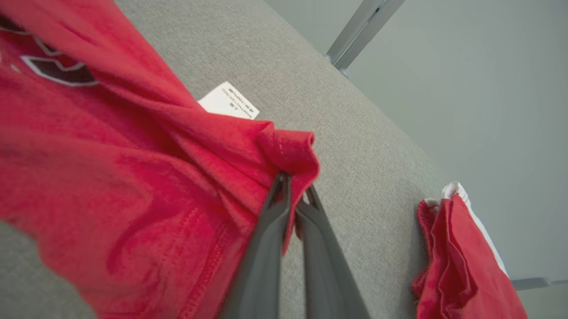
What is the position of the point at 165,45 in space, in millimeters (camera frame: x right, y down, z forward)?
(-94, -90, 172)

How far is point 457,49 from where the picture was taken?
18.74 inches

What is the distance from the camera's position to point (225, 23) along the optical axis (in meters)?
0.23

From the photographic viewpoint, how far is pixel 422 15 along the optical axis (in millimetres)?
476

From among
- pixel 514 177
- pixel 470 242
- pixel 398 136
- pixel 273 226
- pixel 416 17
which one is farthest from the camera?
pixel 514 177

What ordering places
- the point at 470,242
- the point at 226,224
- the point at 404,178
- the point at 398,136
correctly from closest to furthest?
1. the point at 226,224
2. the point at 470,242
3. the point at 404,178
4. the point at 398,136

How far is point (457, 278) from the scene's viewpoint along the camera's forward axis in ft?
0.49

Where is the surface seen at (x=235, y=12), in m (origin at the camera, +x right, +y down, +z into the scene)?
(-0.055, -0.170, 0.252)

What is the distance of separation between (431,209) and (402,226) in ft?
0.15

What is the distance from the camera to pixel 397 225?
201 millimetres

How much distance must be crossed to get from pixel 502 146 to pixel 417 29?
0.36 metres

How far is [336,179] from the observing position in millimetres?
191

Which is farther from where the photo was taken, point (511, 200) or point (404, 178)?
point (511, 200)

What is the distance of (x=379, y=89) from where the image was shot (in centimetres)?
60.8

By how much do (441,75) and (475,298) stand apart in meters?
0.55

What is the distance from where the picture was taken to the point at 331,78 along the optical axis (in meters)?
0.29

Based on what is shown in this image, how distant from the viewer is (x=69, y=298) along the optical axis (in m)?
0.09

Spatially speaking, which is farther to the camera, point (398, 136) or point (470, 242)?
point (398, 136)

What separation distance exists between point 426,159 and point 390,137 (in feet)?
0.26

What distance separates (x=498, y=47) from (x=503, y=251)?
0.65 meters

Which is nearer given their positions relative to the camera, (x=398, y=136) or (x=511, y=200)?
(x=398, y=136)

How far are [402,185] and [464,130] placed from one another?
47.7 cm

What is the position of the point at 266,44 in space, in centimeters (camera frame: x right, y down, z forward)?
(-1.9, -12.9, 24.7)
